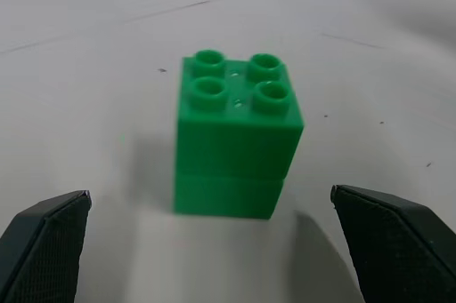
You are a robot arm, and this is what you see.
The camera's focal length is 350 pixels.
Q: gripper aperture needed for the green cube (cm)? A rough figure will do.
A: 3 cm
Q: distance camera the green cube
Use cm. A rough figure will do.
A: 10 cm
